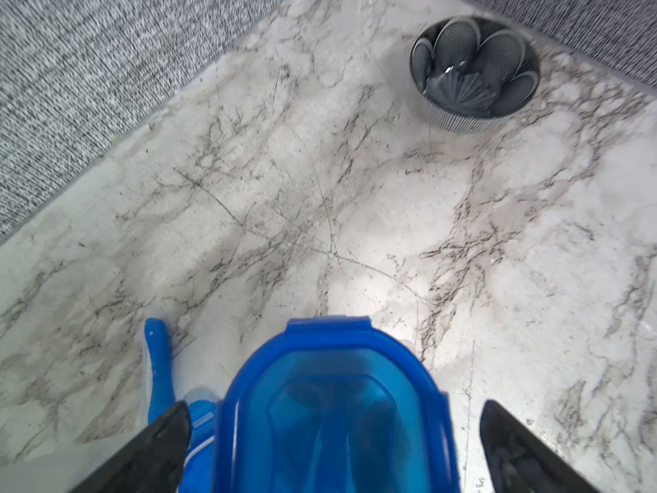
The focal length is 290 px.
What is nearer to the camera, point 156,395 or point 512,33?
point 156,395

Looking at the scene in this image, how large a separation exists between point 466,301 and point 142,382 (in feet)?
0.929

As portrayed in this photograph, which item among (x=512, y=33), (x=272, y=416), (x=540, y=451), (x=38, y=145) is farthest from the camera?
(x=38, y=145)

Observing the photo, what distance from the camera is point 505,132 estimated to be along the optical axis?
30.2 cm

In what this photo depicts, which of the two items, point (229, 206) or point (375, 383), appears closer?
point (375, 383)

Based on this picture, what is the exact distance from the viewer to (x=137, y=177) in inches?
12.02

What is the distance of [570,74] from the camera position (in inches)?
12.69

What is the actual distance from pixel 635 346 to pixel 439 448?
0.842ft

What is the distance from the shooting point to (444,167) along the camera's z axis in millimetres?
292

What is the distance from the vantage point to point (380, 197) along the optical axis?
0.284 metres

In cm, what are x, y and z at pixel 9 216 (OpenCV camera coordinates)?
(-34.2, -3.0, 30.9)

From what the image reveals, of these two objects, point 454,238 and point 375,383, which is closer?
point 375,383

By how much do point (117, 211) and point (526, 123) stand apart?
43.1 cm

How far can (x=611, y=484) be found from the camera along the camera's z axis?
20.5 cm

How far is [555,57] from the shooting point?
0.331 meters

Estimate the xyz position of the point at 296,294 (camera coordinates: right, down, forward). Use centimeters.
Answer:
(-2.8, 4.0, 25.8)

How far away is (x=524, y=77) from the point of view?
0.871ft

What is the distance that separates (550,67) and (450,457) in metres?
0.403

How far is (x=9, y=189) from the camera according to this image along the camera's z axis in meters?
0.299

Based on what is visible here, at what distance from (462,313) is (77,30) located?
0.432 meters

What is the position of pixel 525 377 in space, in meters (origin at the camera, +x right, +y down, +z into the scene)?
(0.158, 0.098, 0.229)

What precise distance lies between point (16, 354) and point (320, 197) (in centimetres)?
30.3

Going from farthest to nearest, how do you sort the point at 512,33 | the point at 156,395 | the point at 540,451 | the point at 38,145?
1. the point at 38,145
2. the point at 512,33
3. the point at 156,395
4. the point at 540,451
